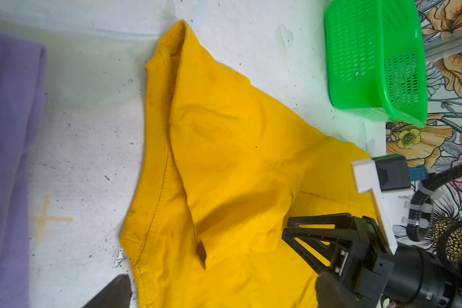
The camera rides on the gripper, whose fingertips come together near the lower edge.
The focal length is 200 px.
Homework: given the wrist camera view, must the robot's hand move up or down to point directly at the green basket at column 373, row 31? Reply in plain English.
Up, as the camera sees it.
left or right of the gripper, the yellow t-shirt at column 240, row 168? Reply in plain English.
Easy: right.
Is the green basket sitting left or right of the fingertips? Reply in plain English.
Confirmed: right.
